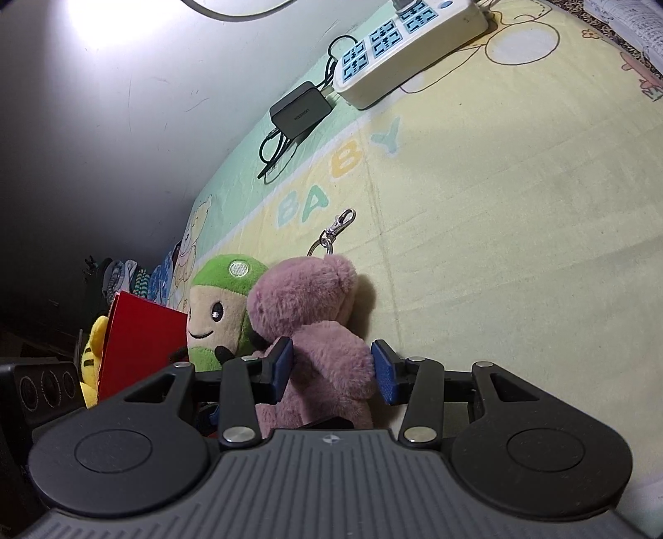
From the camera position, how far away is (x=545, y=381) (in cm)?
9.9

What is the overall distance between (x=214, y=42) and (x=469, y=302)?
1.819 feet

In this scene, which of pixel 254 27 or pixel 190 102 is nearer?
pixel 254 27

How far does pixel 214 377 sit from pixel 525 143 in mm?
187

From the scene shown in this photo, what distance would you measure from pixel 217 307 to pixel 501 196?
19.5 cm

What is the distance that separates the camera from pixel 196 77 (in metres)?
0.454

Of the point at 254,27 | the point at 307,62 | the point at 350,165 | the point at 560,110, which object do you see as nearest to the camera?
the point at 560,110

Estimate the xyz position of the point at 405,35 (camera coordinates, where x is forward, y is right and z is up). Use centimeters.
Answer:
(21.1, 6.4, 20.7)

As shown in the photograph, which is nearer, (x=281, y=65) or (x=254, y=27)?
(x=254, y=27)

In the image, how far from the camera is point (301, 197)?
30.3 centimetres

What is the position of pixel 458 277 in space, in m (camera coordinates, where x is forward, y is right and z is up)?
(0.150, 0.064, -0.004)

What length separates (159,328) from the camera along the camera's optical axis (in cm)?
25.1

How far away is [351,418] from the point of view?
12.1cm

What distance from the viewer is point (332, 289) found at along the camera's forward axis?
158mm

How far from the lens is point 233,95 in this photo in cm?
50.2

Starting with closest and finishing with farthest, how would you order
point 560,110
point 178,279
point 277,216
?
point 560,110 < point 277,216 < point 178,279

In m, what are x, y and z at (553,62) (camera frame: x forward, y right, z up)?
(0.130, 0.147, 0.137)

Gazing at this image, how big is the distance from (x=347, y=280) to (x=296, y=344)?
0.045 m

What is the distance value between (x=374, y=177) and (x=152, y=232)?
859 millimetres

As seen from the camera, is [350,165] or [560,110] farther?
[350,165]

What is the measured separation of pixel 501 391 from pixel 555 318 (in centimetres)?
5.7

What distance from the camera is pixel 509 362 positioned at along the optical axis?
0.115 meters

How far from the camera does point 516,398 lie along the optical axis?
68mm
